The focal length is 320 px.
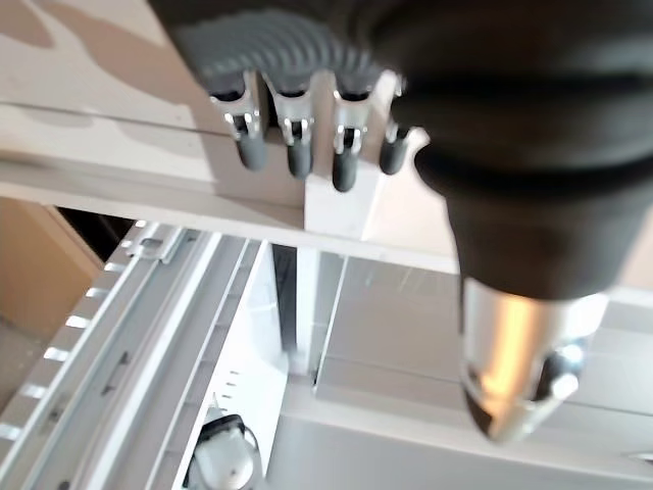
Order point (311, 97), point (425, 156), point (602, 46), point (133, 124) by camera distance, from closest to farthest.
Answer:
point (602, 46) < point (425, 156) < point (311, 97) < point (133, 124)

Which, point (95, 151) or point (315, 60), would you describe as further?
point (95, 151)

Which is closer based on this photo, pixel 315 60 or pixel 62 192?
pixel 315 60

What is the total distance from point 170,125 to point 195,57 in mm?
131

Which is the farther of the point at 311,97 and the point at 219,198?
the point at 219,198

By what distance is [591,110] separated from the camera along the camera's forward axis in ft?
0.15

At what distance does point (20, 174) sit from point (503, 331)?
29.2 centimetres

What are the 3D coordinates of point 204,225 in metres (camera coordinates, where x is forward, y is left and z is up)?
(0.214, 0.086, 0.026)

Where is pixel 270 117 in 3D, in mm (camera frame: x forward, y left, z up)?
(177, 34, 80)

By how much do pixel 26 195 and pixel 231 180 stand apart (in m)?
0.14

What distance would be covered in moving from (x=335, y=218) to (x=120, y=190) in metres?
0.14

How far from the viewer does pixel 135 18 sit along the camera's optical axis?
0.14 meters

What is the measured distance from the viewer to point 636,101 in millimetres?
44

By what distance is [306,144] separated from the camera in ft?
0.45

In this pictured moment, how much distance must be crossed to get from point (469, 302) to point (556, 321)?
1.7 centimetres

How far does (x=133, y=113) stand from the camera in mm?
182

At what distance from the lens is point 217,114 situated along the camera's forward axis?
0.568ft

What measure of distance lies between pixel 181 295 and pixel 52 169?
0.14m

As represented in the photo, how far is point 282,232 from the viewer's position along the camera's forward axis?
20.8 cm

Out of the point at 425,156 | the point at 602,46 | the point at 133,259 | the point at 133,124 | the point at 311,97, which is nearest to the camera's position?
the point at 602,46

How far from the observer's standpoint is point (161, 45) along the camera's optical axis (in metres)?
0.15

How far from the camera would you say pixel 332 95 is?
12.6 cm

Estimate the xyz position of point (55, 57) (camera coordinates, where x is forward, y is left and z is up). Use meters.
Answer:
(0.163, 0.142, 0.106)
